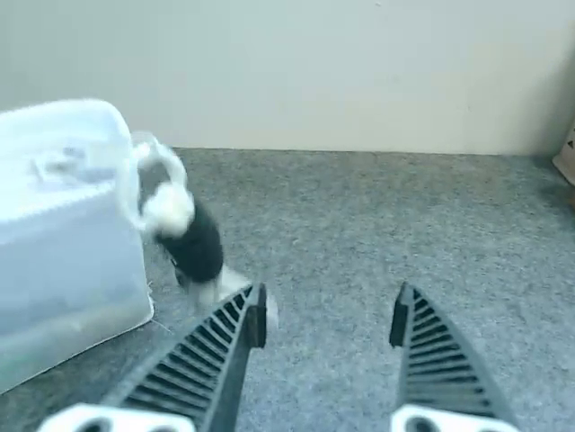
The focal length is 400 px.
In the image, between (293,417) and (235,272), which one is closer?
(293,417)

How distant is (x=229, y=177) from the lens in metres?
0.433

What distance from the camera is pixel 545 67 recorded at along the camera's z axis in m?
0.444

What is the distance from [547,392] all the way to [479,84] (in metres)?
0.327

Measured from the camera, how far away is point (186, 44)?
0.415m

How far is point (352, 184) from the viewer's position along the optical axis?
17.05 inches

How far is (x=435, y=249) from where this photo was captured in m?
0.359

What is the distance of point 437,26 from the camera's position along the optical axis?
0.415 meters

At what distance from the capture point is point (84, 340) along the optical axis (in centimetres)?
26.0

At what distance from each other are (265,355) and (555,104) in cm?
43.7

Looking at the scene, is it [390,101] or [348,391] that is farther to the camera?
[390,101]

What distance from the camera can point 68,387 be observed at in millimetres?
247

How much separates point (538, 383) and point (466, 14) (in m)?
0.343

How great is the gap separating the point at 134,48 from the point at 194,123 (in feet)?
0.316

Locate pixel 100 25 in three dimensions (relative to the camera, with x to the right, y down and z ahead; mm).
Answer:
(-193, -186, 396)

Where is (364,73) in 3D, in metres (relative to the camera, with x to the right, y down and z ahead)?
(0.072, -0.155, 0.442)

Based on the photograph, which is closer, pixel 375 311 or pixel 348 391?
pixel 348 391
